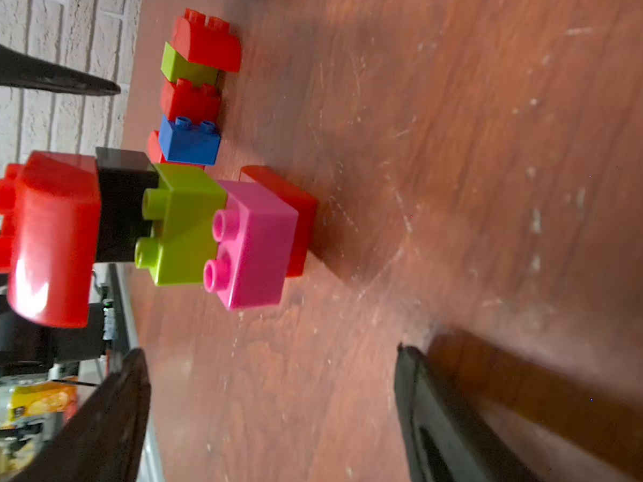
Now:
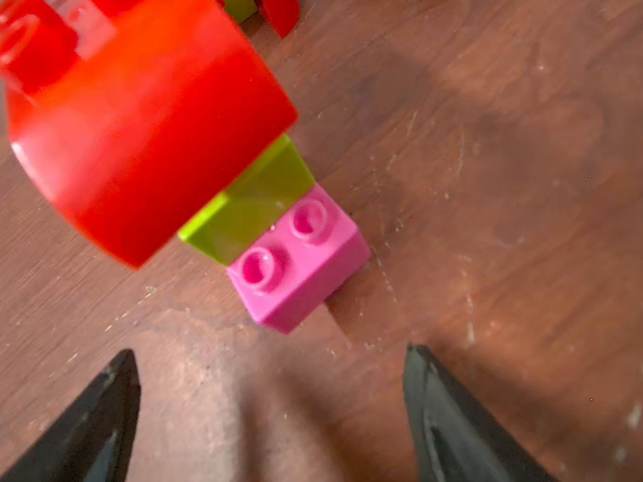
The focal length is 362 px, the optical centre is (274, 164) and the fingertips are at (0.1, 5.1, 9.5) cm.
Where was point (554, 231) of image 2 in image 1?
[432, 91]
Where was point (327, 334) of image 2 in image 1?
[330, 285]
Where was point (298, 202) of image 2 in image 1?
[214, 215]
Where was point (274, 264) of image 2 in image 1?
[218, 268]
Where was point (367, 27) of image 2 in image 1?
[275, 17]
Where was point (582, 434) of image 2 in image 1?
[504, 262]
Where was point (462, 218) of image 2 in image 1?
[373, 130]
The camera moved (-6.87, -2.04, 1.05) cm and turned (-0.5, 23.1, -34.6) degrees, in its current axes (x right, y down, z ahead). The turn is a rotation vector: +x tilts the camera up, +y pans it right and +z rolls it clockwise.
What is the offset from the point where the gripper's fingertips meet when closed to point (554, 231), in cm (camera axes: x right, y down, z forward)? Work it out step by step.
Match in image 1: (432, 91)
Lens distortion: small
With the camera's turn undone = (432, 91) rotated by (0.5, -23.1, 34.6) degrees = (298, 147)
Shift in x = 298 - 554 = -256 px
Pixels from centre = 298 - 274 = 24 px
Depth = (focal length * move right - pixels from centre * move ahead) / shift = (362 * (-6.87) - 24 * 1.05) / (-256) = (-2486.94 - 25.2) / (-256) = -2512.14 / (-256) = 9.8 cm
Right of the camera = (x - centre x) * depth / focal length = (554 - 274) * 9.8 / 362 = 7.6 cm
Down from the camera = (y - centre y) * depth / focal length = (231 - 164) * 9.8 / 362 = 1.8 cm
Offset = (right, down, depth) - fingertips = (7.6, 1.8, 9.8) - (0.1, 5.1, 9.5) = (7.5, -3.3, 0.3) cm
Would the fingertips close on that exact spot? no
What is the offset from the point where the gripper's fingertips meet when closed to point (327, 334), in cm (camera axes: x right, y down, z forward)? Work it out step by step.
Match in image 1: (330, 285)
Lens distortion: small
With the camera's turn undone = (330, 285) rotated by (0.5, -23.1, 34.6) degrees = (107, 255)
Shift in x = 107 - 327 = -220 px
Pixels from centre = 107 - 274 = -167 px
Depth = (focal length * move right - pixels from centre * move ahead) / shift = (362 * (-6.87) - (-167) * 1.05) / (-220) = (-2486.94 - (-175.35)) / (-220) = -2311.59 / (-220) = 10.5 cm
Right of the camera ~ 1.5 cm
Down from the camera ~ 4.6 cm
Offset = (right, down, depth) - fingertips = (1.5, 4.6, 10.5) - (0.1, 5.1, 9.5) = (1.4, -0.5, 1.0) cm
Would the fingertips close on that exact spot? maybe
